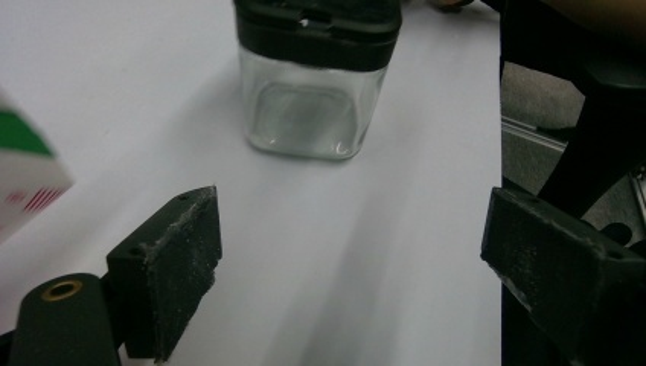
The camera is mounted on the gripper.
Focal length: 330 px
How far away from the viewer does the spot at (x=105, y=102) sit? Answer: Looks like 20.9 cm.
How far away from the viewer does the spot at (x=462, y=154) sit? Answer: Looks like 22.4 cm.
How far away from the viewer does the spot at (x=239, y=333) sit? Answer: Looks like 14.0 cm.
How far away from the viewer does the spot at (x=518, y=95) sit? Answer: Looks like 147.2 cm.
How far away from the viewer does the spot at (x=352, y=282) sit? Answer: Looks like 16.0 cm.
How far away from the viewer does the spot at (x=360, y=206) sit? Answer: Looks like 18.8 cm.
